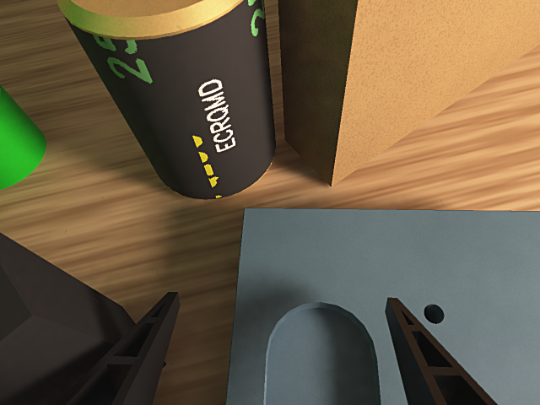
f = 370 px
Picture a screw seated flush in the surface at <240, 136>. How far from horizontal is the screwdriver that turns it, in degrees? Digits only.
0
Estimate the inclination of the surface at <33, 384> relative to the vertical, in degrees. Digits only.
0
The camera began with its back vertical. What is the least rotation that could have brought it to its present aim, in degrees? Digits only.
60
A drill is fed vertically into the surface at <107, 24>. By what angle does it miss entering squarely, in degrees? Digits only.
45
